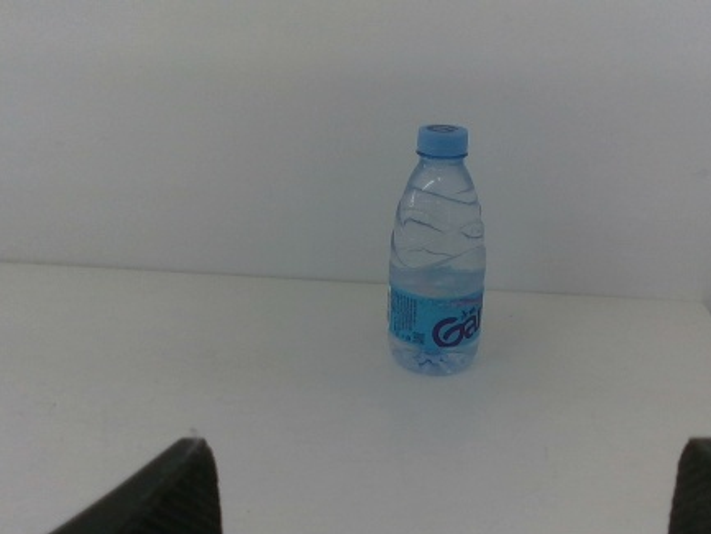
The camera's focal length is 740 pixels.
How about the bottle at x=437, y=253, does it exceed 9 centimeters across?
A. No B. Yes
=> A
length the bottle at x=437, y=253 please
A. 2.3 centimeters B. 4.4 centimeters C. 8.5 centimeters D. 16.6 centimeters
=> D
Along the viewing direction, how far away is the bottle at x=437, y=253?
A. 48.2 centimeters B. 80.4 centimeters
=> A
